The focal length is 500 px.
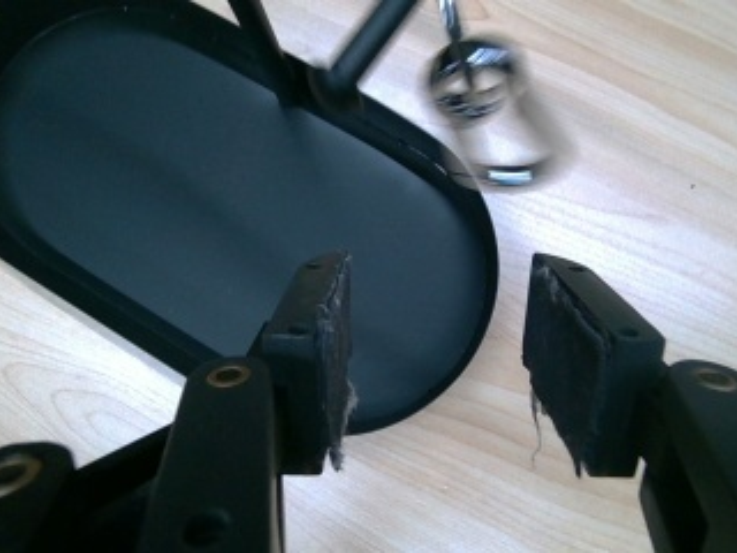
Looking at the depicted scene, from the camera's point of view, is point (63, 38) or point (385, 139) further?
point (63, 38)

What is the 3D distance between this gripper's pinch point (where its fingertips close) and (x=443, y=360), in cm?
14.4

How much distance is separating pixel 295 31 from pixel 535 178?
155 millimetres

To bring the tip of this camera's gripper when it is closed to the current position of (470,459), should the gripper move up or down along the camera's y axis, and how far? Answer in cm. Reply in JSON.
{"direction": "down", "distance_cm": 8.3}

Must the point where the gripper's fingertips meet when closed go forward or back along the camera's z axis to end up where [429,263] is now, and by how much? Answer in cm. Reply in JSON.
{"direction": "forward", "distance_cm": 14.3}

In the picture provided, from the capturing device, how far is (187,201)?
0.269 m

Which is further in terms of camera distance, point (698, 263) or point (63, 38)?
point (63, 38)

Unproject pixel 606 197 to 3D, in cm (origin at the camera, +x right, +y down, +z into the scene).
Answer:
(12.5, -4.2, 25.4)

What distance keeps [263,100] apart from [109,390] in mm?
171

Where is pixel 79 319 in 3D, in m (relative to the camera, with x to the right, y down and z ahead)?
(-0.150, 0.022, 0.268)

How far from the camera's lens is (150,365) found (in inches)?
10.32

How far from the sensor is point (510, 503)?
9.39 inches

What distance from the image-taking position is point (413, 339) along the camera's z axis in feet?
0.824

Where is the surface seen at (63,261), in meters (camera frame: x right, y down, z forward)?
(-0.159, -0.008, 0.270)

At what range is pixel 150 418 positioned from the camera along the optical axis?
0.259 metres

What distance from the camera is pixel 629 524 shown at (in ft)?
0.764

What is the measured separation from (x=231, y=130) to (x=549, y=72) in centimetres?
17.4

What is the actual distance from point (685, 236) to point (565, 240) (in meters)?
0.062

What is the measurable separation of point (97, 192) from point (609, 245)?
27.0 centimetres

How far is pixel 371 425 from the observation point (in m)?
0.240

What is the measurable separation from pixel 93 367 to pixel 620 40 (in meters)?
0.329

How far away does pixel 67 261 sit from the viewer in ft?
0.885

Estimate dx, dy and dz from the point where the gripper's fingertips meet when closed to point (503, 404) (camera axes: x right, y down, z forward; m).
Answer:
(0.052, 0.057, 0.133)

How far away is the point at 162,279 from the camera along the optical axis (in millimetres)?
264
